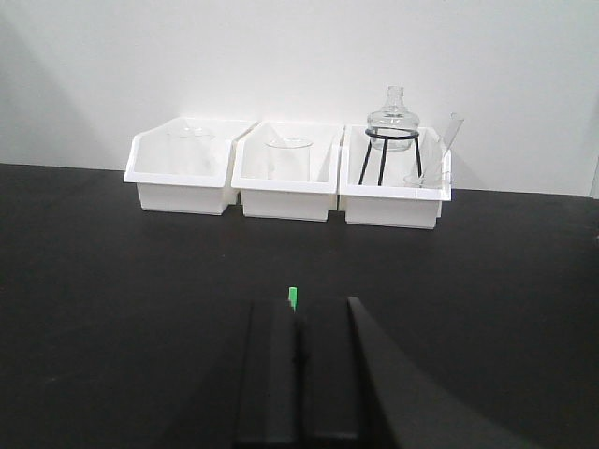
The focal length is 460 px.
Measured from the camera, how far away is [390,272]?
1.792 feet

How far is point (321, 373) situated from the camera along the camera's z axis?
8.9 centimetres

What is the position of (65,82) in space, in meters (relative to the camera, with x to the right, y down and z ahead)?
(-0.448, -0.241, 0.887)

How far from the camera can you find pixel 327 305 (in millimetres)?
114

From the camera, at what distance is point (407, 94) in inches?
32.20

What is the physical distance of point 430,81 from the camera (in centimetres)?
80.6

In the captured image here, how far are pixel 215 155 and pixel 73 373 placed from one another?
531 mm

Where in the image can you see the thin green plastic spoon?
[293,297]

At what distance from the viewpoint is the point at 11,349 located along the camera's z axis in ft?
1.326

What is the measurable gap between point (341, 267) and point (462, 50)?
1.529 ft

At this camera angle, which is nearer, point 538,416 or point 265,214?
point 538,416

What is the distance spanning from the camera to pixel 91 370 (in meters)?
0.381

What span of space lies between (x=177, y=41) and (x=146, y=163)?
0.261m

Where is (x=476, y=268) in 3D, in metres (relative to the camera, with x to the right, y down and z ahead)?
(0.214, 0.073, 0.560)

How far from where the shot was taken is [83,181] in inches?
34.01

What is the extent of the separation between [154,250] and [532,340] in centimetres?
43.7

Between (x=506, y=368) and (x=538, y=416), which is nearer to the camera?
(x=538, y=416)

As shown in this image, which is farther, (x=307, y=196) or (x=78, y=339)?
(x=307, y=196)
